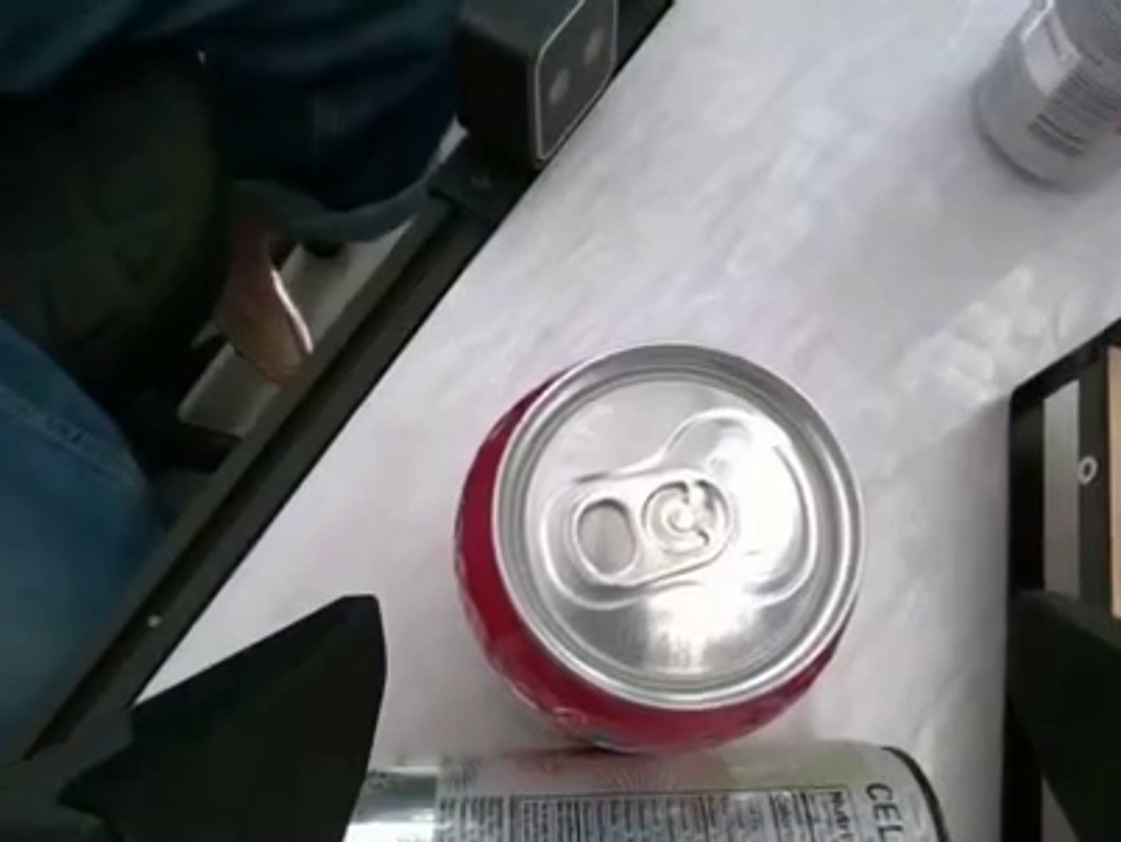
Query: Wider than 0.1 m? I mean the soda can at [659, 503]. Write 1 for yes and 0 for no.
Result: 0
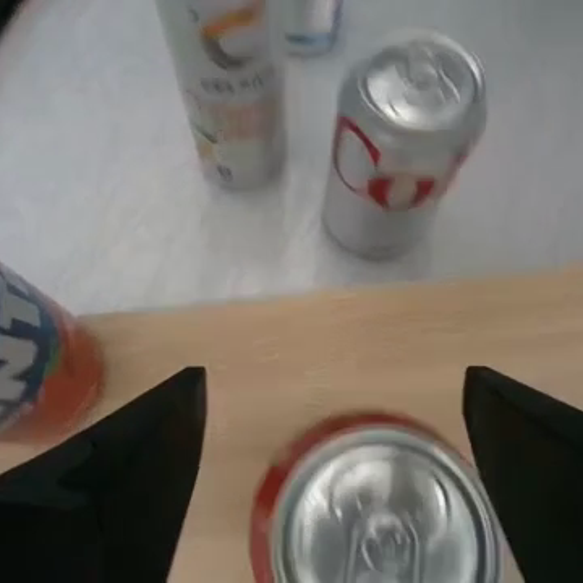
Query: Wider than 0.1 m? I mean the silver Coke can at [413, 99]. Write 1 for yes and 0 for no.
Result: 0
